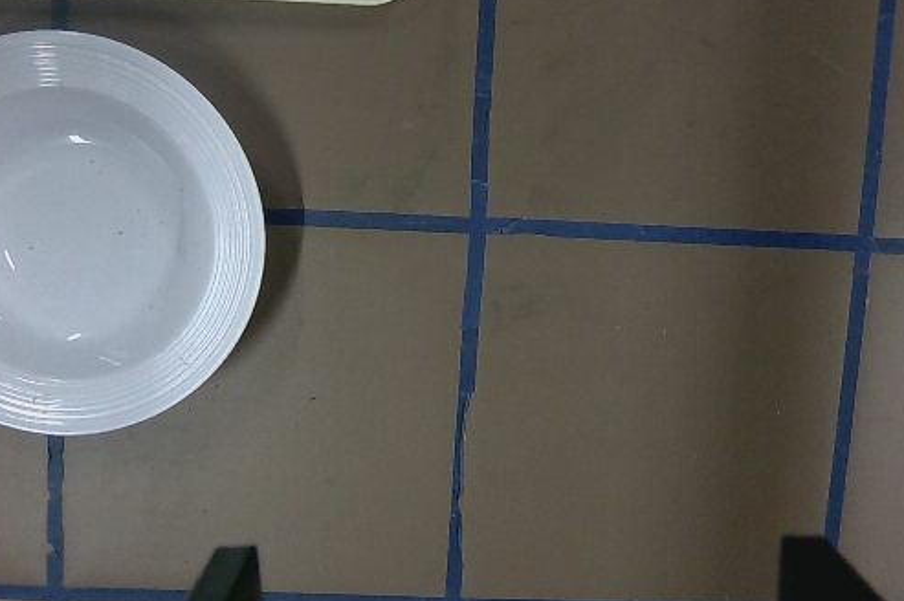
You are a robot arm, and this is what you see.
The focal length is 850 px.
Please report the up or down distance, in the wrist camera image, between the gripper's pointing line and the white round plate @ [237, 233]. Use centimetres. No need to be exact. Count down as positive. -4
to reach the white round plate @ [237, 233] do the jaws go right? No.
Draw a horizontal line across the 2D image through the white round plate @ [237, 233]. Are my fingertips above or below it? Below.
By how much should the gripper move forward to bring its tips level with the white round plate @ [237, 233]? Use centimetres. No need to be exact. 32
